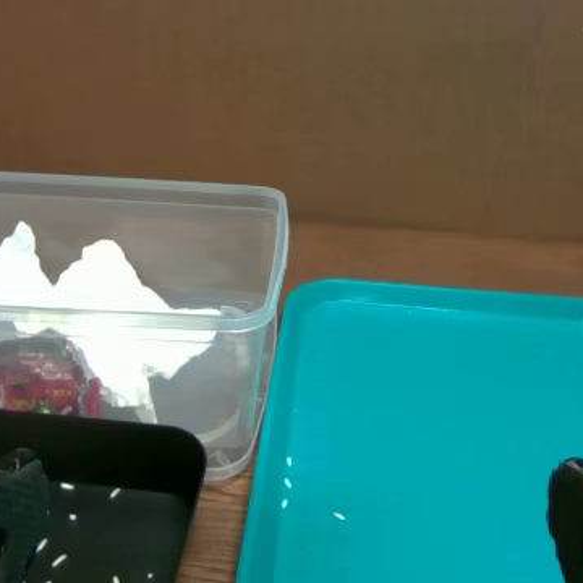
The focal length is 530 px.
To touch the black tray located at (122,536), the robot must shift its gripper 8.9cm left, 15.2cm down and 11.0cm forward.
